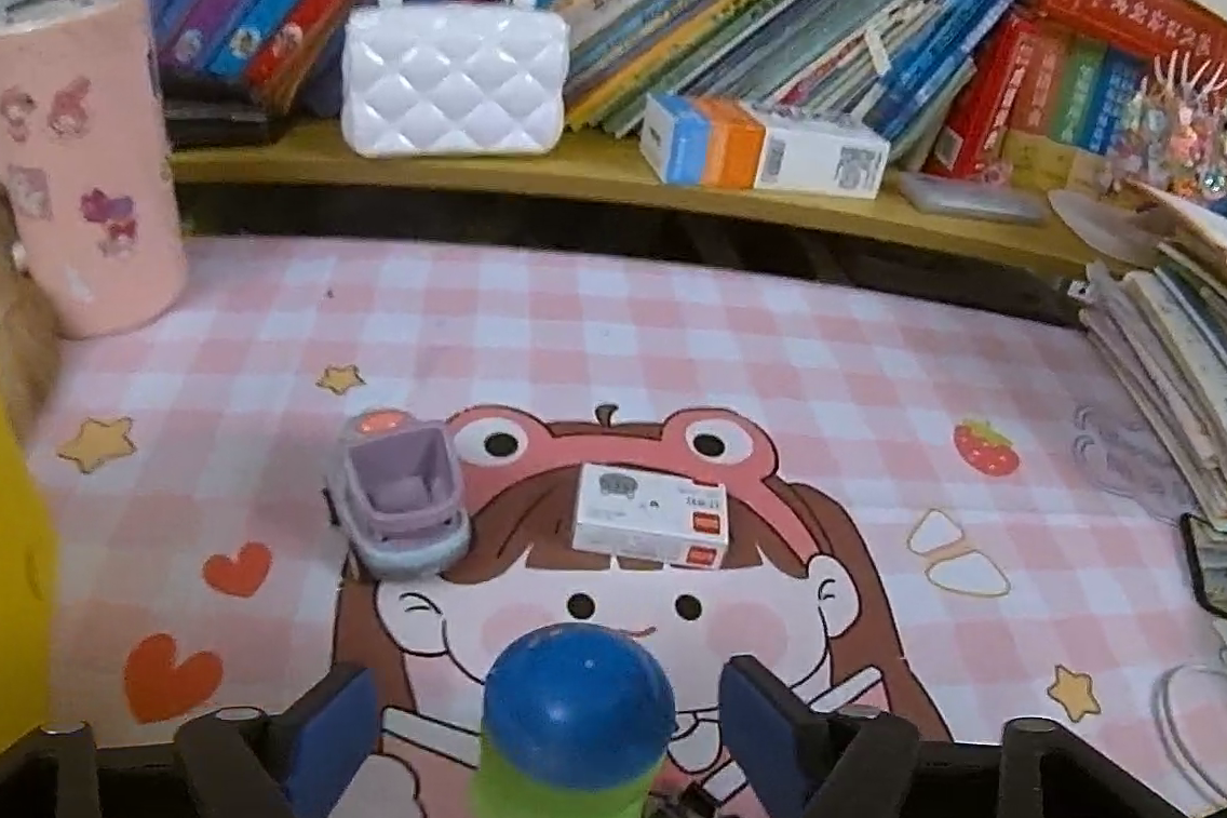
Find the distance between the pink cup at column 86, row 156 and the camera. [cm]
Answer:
around 28.9 cm
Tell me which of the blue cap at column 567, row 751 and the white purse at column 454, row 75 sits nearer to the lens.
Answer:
the blue cap
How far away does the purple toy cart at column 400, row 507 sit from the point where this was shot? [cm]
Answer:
around 24.9 cm
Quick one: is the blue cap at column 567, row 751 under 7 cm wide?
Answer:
yes
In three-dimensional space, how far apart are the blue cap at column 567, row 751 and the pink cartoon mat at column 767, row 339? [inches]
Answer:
around 11.4 in
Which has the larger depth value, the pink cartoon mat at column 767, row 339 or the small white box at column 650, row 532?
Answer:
the pink cartoon mat
